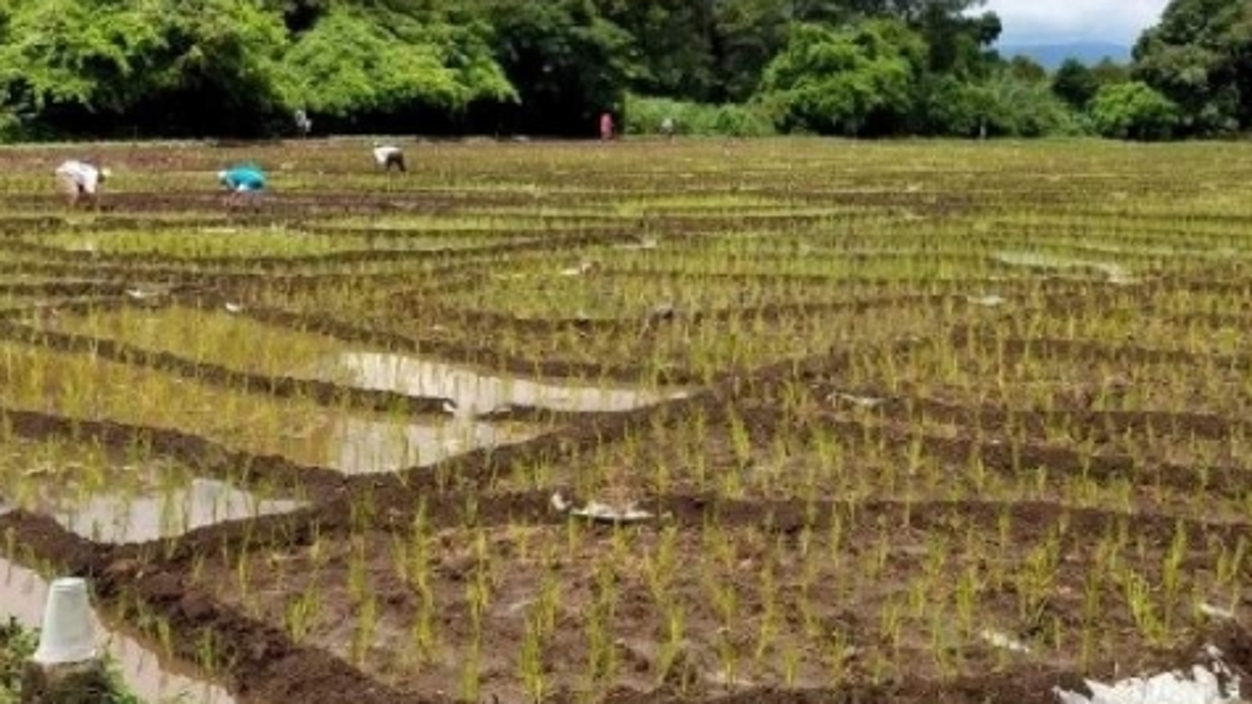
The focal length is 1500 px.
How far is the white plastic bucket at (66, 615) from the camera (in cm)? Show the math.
Opposite edges: (66, 576), (66, 664)
Actual span ≈ 19.9 cm
Span in the image = 664 - 576 = 88 px
Depth = focal length · actual span / span in the image = 1500 · 19.9 / 88 = 339.2 cm
